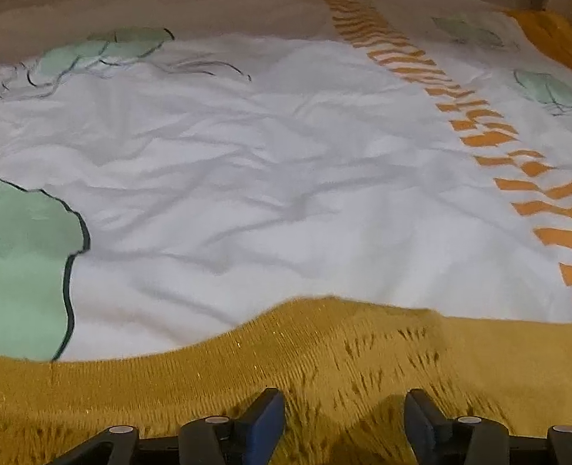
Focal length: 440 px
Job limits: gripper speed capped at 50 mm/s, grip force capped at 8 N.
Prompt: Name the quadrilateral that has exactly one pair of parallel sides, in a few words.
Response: A trapezoid (or trapezium)

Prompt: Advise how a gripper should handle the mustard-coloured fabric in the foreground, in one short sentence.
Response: Pinch a raised fold gently and lift slowly so the fabric doesn't snag or drag the sheet beneath.

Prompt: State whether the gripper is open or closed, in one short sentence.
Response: The gripper is open, with its two dark fingers apart.

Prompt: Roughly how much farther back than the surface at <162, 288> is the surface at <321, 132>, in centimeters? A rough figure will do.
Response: 15 cm

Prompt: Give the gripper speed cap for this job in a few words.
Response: 50 mm/s

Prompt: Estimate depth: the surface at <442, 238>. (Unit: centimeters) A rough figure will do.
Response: 24 cm

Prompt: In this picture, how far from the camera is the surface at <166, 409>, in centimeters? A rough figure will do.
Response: 15 cm

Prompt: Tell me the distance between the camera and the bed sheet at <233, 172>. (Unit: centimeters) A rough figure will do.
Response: 28 cm

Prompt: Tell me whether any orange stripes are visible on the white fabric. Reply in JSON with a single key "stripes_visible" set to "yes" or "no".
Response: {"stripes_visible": "yes"}

